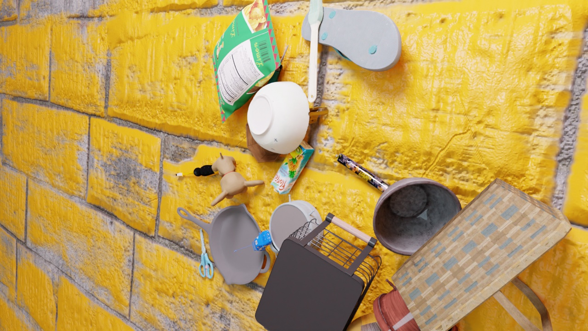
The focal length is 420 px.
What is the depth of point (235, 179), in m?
0.957
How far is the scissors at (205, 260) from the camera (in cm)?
114.8
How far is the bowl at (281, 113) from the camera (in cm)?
87.3
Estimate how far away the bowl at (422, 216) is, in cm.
72.0
